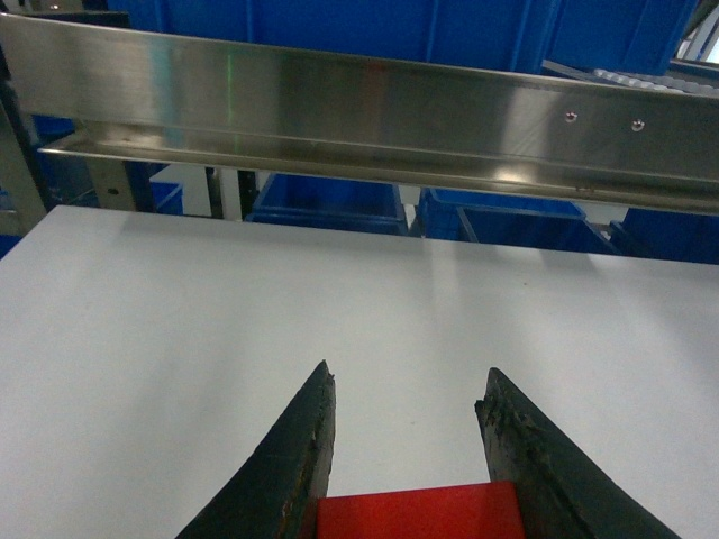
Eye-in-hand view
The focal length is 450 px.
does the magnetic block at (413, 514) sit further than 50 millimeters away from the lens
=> Yep
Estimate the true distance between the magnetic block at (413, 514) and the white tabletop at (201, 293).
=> Approximately 357 millimeters
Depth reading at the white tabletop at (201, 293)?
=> Approximately 391 millimeters
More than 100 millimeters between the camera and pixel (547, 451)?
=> Nope
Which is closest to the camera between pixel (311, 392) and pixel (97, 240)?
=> Pixel (311, 392)
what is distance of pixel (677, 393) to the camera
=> Approximately 364 millimeters
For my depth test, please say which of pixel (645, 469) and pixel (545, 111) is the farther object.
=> Pixel (545, 111)
